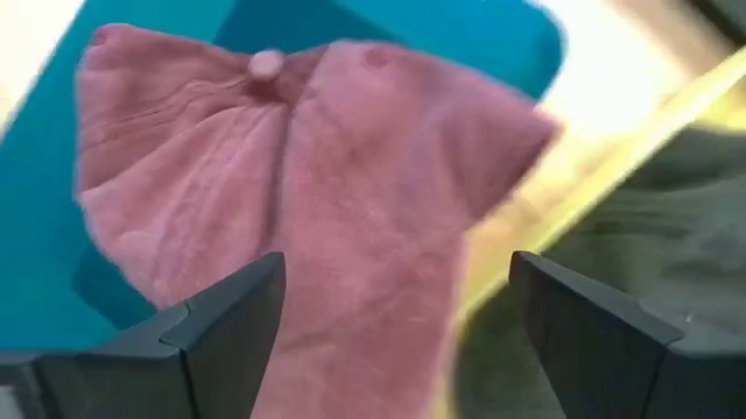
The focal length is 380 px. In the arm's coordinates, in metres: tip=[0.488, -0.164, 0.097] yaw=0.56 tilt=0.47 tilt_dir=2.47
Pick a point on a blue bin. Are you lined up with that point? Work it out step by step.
Blue bin: at (68, 298)
Going straight down, the gripper lands at: (422, 260)
Gap right in the image ≈ -0.219 m
Gap up in the image ≈ -0.028 m
Image right, in the arm's axes = (cos(yaw), sin(yaw)) = (cos(0.56), sin(0.56)) = (0.847, 0.531)
Image up, in the arm's axes = (-sin(yaw), cos(yaw)) = (-0.531, 0.847)
Move = gap right × image right + gap up × image up = -0.219 × (0.847, 0.531) + (-0.028) × (-0.531, 0.847) = (-0.171, -0.140) m
New position = tip + move = (0.488, -0.164) + (-0.171, -0.140) = (0.317, -0.304) m
Distance to move = √((-0.171)² + (-0.140)²) = 0.221 m
Lined up (within 0.02 m)? 0.221 ≥ 0.02, so no
